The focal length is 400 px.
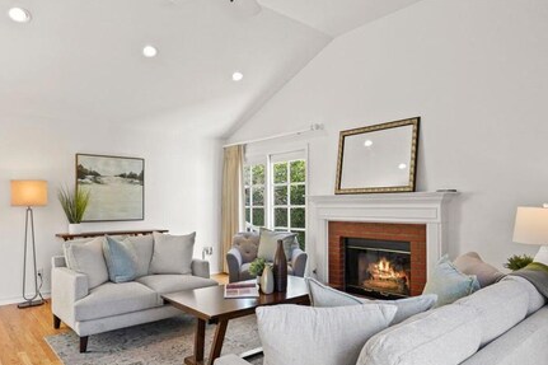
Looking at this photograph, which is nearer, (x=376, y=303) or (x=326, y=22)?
(x=376, y=303)

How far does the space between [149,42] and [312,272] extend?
10.8 ft

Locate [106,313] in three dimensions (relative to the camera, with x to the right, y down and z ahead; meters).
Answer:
(-1.37, 1.07, 3.27)

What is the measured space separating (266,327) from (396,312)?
49cm

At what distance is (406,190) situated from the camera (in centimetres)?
420

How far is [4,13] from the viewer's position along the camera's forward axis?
352 cm

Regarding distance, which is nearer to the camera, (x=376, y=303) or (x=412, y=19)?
(x=376, y=303)

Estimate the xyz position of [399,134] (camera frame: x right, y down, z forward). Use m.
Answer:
(1.36, -0.52, 4.38)

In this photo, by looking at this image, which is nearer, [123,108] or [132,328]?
[132,328]

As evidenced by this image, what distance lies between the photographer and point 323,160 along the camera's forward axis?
522 cm

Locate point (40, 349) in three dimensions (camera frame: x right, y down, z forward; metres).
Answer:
(-1.90, 1.36, 3.26)

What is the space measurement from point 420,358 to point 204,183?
575 cm

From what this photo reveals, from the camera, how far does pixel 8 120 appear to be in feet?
16.0

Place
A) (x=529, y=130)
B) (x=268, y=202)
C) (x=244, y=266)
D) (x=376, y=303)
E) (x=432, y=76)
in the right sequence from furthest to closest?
(x=268, y=202) > (x=244, y=266) > (x=432, y=76) > (x=529, y=130) > (x=376, y=303)

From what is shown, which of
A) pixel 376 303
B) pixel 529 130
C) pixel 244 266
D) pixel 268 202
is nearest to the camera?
pixel 376 303

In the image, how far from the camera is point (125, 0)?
371cm

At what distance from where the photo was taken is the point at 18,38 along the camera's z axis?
12.5 ft

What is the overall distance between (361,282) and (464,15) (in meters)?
3.04

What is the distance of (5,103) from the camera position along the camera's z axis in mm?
4710

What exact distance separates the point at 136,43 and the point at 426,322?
4009mm

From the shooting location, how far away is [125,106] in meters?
5.31

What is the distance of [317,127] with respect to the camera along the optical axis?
17.2 ft

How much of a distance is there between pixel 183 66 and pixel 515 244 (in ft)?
12.8
